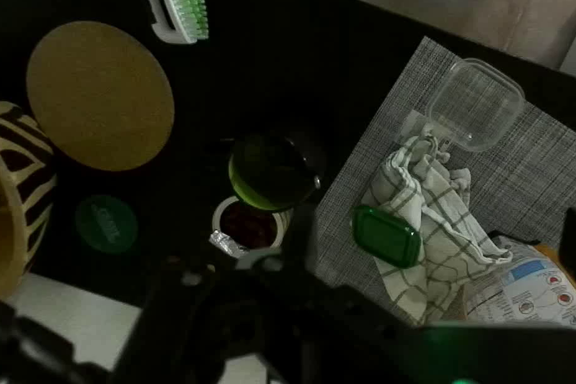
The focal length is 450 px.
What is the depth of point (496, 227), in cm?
57.0
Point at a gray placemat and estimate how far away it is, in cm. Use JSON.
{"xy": [545, 173], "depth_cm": 54.1}
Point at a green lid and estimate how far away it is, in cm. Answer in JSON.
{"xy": [386, 237], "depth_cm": 53.7}
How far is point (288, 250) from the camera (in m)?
0.125
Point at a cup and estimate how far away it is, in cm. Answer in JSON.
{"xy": [3, 172], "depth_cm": 43.4}
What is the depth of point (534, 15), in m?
1.218
